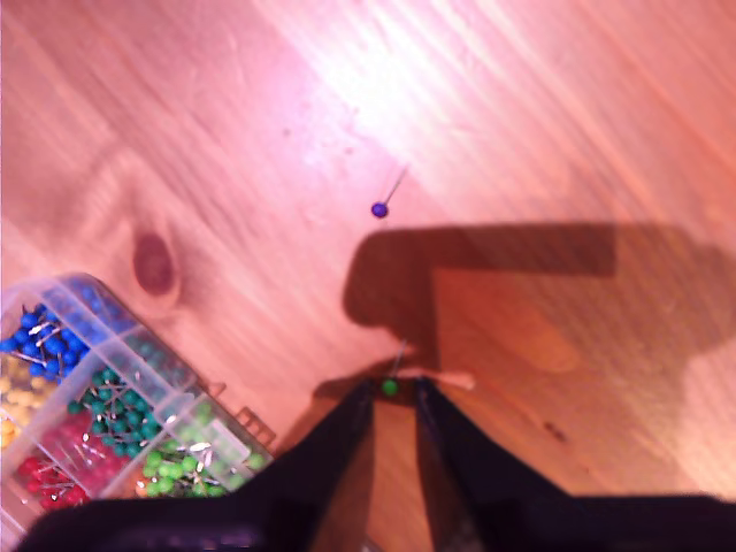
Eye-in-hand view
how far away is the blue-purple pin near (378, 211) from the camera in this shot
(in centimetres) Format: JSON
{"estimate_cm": 12.1}
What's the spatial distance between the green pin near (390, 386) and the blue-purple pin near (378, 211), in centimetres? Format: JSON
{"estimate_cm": 4.4}
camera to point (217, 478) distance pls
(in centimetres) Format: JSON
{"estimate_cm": 12.9}
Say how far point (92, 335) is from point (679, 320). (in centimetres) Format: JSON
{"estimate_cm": 13.3}
